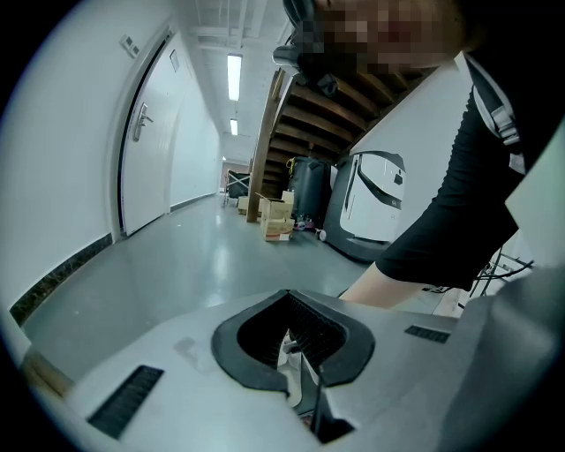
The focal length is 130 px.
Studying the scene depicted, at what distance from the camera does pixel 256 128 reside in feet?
12.254

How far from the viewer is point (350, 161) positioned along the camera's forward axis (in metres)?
1.232

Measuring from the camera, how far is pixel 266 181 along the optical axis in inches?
109.18

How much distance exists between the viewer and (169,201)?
1605mm

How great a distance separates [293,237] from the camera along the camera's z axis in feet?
5.360

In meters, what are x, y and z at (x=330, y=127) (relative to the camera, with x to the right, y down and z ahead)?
(0.648, -1.390, 1.577)

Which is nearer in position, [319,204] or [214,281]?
[214,281]

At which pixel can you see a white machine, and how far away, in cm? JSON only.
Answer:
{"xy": [370, 204], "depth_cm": 104.9}

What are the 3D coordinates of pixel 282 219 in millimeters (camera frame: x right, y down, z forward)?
(-28, -64, 1390)

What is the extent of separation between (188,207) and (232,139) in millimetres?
2962

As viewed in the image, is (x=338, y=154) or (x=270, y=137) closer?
(x=270, y=137)

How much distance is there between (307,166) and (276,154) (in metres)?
0.696

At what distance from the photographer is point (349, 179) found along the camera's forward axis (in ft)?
4.064

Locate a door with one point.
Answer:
(146, 151)

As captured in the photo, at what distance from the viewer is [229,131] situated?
3748mm

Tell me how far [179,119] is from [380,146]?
2.838 metres

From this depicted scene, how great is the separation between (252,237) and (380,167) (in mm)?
1432

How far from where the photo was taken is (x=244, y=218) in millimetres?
2132

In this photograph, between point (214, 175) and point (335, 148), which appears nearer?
point (335, 148)
